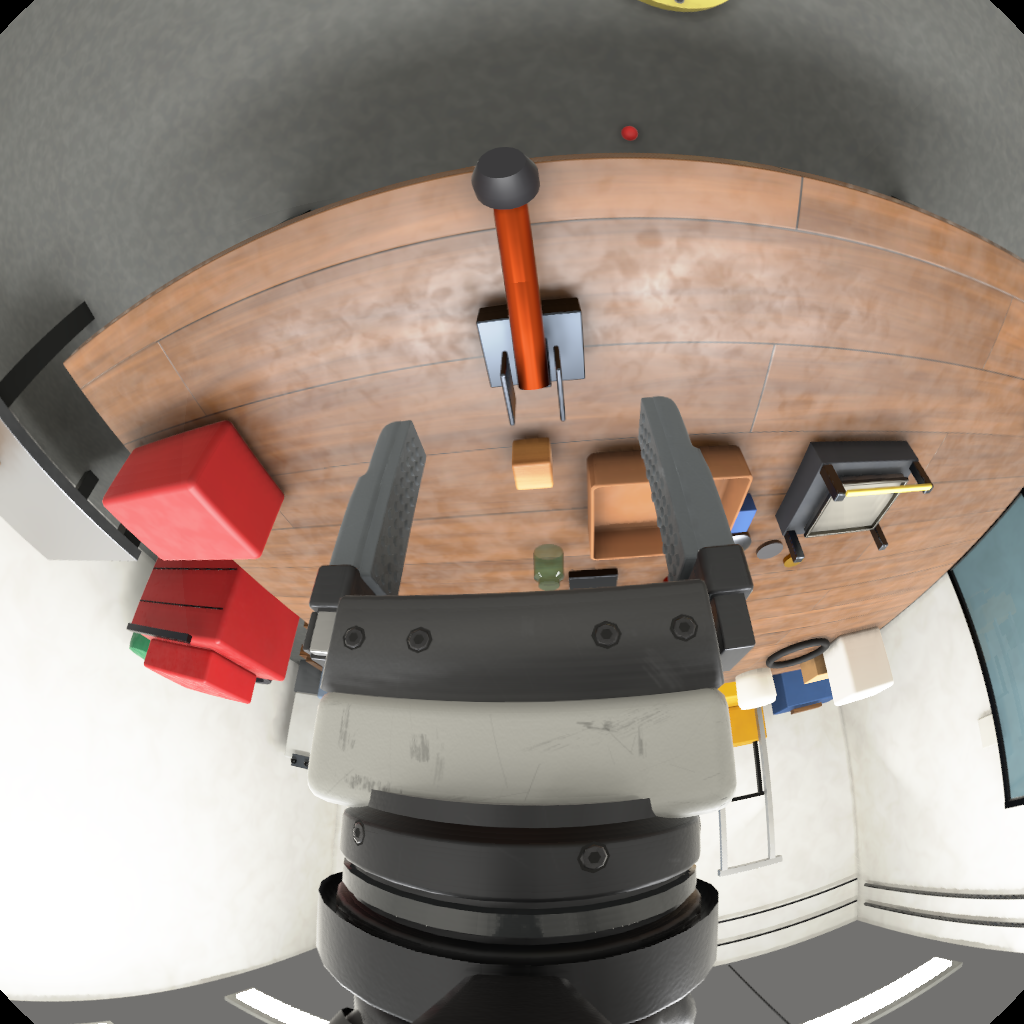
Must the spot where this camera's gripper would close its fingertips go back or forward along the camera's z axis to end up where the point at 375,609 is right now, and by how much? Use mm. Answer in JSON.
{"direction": "back", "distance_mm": 54}

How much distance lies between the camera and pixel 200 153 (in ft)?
2.163

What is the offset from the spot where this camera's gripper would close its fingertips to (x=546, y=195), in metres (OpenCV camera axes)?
(0.026, -0.251, 0.169)

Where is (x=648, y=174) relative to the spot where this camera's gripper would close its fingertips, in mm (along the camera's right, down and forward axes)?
(114, -267, 144)

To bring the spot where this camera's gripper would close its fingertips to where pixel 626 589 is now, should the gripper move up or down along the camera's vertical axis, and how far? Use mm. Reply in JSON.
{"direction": "down", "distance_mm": 39}

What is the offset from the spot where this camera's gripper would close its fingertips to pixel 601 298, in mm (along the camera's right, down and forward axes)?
(84, -186, 250)

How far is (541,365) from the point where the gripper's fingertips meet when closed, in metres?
0.231

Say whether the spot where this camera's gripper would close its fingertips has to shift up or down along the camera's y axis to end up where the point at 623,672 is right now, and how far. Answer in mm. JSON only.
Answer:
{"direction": "down", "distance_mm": 51}

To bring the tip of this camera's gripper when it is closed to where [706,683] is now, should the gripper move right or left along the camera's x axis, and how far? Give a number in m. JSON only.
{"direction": "right", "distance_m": 0.025}

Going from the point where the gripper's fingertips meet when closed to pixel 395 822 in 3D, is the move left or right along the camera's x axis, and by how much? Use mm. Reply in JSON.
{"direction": "left", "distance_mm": 20}

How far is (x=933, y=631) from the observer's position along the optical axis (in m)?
2.672

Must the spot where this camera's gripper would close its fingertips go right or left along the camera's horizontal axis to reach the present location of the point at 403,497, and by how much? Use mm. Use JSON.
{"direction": "left", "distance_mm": 35}

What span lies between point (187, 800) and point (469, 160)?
4.686 m

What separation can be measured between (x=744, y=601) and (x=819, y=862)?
21.986ft

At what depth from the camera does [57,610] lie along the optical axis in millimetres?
1616

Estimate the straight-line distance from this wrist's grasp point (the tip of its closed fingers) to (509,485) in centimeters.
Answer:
48.0

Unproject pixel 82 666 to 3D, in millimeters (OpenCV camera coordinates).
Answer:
(-3066, 1103, 1738)

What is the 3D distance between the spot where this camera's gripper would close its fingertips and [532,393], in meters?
0.367

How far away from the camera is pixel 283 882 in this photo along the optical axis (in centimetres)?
304.0

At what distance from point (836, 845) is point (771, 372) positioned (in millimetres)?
6617
